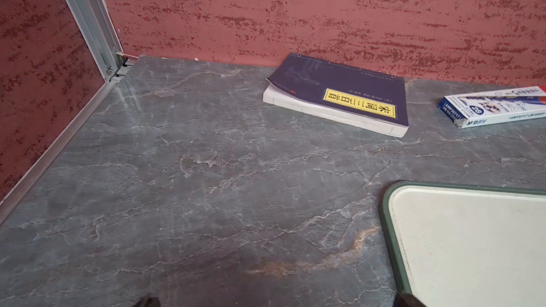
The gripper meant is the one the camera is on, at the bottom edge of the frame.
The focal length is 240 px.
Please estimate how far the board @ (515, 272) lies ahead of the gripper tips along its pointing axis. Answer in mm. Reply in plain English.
Projected onto the approach axis, the distance from the fingertips to the board @ (515, 272) comes to 78 mm.

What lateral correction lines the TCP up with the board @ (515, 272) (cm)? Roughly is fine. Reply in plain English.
The left/right gap between the gripper fingers and the board @ (515, 272) measures 19 cm to the right.

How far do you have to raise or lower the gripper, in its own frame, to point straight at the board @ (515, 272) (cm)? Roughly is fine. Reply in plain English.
The gripper's vertical error to the board @ (515, 272), expressed in its own frame, is 7 cm down.

